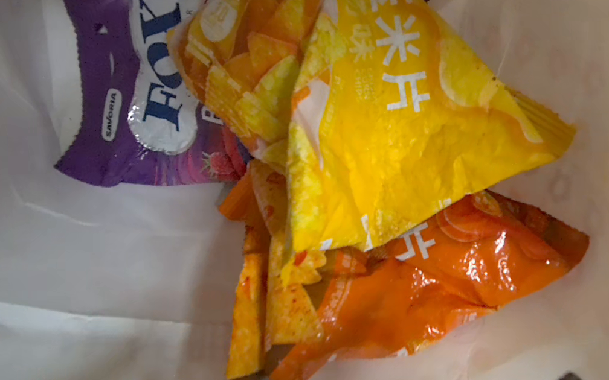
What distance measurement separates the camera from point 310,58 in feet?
0.432

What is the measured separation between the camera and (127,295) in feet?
0.689

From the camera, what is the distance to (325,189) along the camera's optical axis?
0.430 ft

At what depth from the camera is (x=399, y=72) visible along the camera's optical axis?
13.3 centimetres

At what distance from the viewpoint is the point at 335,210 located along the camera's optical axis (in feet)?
0.432

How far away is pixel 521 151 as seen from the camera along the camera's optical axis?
12.6 cm

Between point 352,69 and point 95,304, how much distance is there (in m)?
0.148

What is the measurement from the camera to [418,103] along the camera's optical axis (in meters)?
0.132

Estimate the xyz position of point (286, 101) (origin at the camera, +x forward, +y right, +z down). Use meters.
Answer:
(0.138, -0.005, -0.027)

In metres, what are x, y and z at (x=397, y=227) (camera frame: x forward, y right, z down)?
(0.135, 0.032, 0.012)

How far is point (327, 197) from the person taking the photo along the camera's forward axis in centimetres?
13.1

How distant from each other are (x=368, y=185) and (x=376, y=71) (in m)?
0.036

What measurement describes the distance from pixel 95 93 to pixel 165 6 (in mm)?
51

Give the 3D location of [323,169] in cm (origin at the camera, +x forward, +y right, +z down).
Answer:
(13.1, 0.7, -0.6)

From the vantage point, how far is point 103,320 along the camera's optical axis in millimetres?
202
